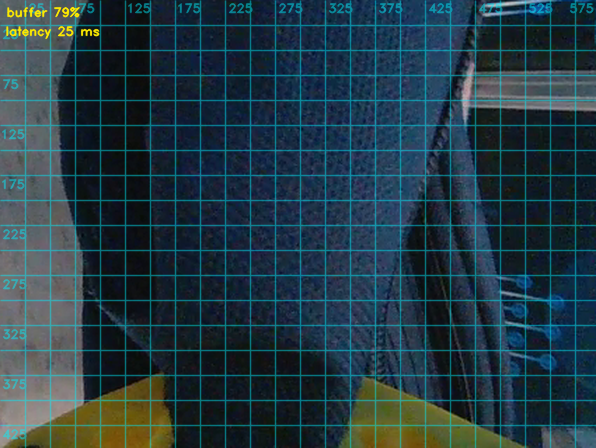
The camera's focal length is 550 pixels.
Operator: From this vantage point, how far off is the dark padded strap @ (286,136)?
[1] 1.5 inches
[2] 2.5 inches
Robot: [2] 2.5 inches
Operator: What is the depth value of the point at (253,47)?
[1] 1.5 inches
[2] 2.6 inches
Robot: [2] 2.6 inches
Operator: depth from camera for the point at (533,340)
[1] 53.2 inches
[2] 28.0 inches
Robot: [2] 28.0 inches
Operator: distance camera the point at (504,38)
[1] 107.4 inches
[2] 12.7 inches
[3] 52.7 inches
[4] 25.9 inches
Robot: [4] 25.9 inches
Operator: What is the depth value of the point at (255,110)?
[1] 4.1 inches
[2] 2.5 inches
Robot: [2] 2.5 inches
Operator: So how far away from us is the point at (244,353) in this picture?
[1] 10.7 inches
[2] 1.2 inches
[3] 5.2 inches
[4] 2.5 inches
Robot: [4] 2.5 inches
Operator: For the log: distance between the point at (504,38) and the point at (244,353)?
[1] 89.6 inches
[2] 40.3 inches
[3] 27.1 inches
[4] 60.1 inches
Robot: [3] 27.1 inches
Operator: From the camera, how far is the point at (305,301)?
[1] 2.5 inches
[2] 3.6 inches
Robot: [1] 2.5 inches
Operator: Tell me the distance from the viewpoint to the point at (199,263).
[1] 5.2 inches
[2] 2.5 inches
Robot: [2] 2.5 inches
